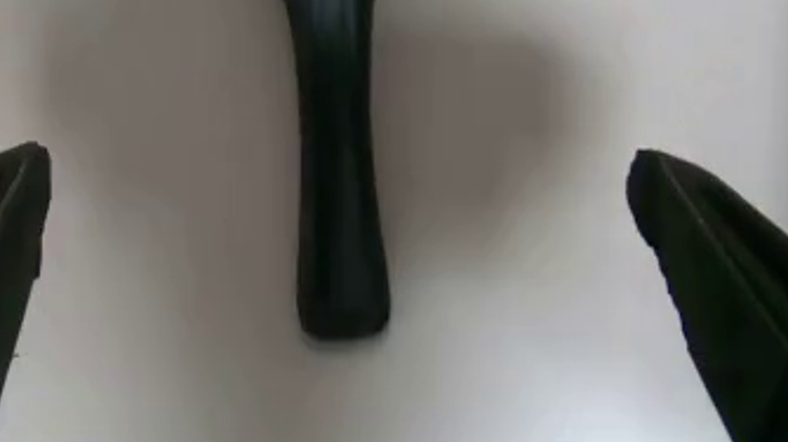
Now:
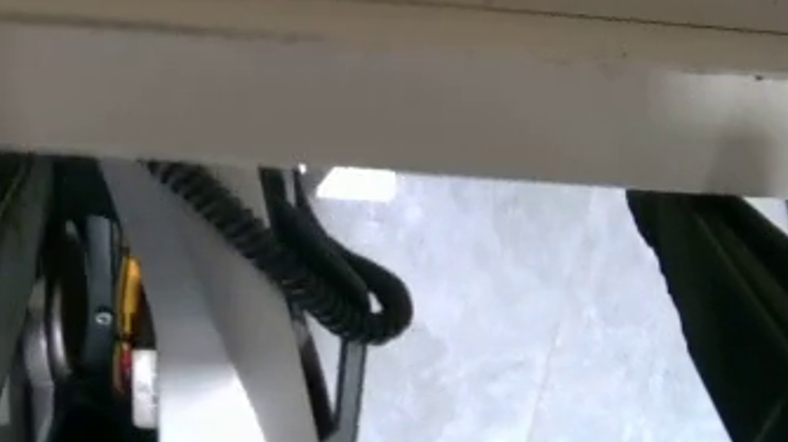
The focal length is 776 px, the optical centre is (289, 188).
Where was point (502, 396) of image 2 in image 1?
out of view
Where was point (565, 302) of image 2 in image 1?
out of view
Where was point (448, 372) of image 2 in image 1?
out of view
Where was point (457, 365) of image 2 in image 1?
out of view
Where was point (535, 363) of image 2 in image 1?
out of view
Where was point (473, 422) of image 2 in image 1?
out of view
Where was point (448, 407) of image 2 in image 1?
out of view
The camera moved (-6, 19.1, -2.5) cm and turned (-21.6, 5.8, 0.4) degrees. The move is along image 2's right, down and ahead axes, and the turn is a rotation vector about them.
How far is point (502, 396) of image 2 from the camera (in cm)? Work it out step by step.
Match in image 1: out of view, so can't triangulate
Estimated depth ≈ 83.3 cm
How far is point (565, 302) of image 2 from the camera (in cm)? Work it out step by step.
Match in image 1: out of view, so can't triangulate
Estimated depth ≈ 80.8 cm
